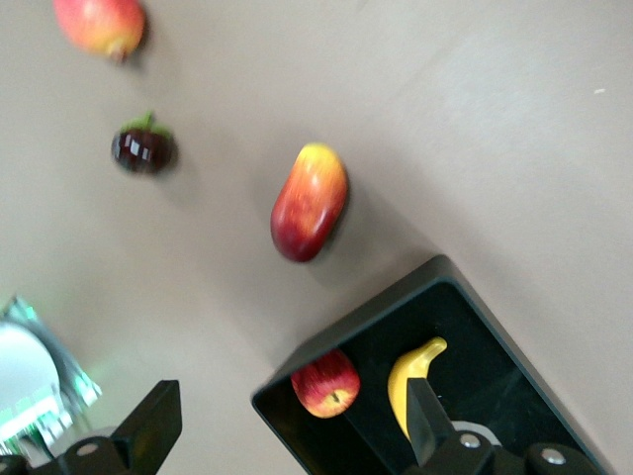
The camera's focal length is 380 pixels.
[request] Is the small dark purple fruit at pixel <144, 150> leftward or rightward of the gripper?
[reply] Left
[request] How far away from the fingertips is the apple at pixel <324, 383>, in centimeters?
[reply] Approximately 25.7 cm
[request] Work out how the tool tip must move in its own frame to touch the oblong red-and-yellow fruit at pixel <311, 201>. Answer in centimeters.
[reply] Right 0.2 cm; up 8.3 cm; forward 20.5 cm
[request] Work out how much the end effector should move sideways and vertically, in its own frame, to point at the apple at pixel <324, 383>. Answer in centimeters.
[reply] Right 1.6 cm; down 10.9 cm
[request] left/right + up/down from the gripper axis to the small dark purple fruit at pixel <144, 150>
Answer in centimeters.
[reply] Left 18.0 cm; up 13.8 cm
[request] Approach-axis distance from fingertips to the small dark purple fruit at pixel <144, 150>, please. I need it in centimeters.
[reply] Approximately 26.3 cm
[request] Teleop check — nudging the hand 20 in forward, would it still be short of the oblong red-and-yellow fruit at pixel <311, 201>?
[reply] No
